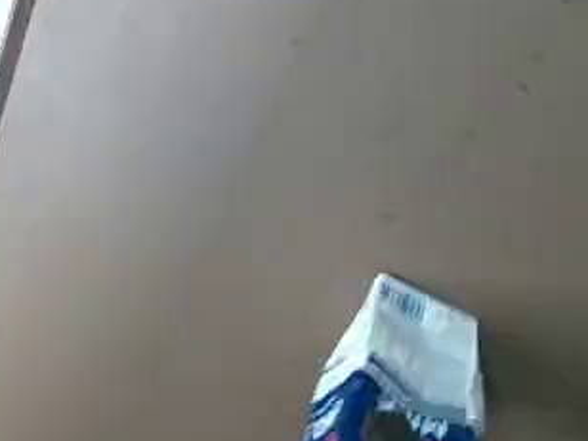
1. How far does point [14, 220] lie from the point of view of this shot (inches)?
23.1 in.
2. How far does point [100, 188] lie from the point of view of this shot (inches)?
22.0 in.
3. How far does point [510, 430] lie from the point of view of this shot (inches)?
21.1 in.
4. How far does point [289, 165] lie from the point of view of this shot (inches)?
20.4 in.
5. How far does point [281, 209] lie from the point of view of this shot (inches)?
20.8 in.
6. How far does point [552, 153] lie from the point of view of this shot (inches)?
18.8 in.
